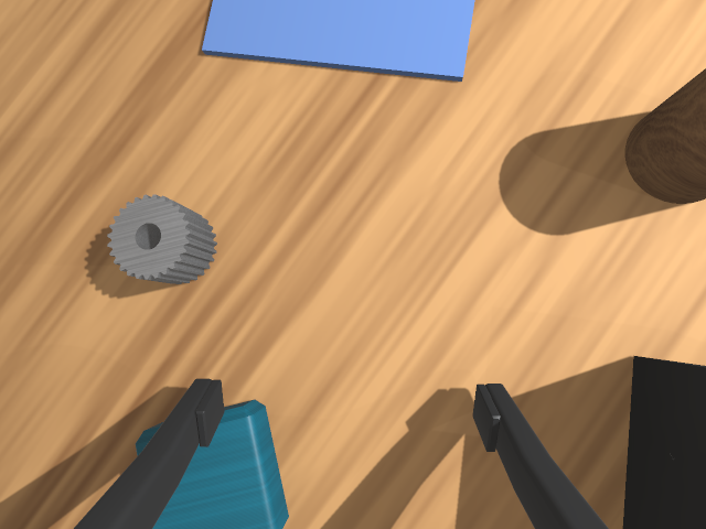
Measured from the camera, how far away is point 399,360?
13.4 centimetres

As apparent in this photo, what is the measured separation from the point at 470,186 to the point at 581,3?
0.07 metres

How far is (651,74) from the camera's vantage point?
0.14m

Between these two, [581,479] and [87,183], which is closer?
[581,479]

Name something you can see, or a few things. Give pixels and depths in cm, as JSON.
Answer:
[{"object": "charger", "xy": [228, 477], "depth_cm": 12.0}, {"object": "gear", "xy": [175, 246], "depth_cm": 12.5}]

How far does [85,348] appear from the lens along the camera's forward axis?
14.5cm

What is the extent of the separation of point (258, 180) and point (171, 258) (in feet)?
0.14

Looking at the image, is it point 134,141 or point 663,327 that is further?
point 134,141

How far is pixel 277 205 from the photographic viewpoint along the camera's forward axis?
14.4cm

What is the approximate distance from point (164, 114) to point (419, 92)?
0.09m

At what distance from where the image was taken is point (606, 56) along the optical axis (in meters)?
0.14

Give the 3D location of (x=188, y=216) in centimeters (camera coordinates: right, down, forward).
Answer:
(-5.1, -1.5, 12.8)

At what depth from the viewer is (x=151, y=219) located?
0.416 ft

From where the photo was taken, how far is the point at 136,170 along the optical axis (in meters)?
0.15

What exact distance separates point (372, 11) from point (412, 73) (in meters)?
0.03

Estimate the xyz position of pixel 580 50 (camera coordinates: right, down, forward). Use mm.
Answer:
(77, -73, 141)

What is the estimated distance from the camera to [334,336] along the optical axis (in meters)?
0.14
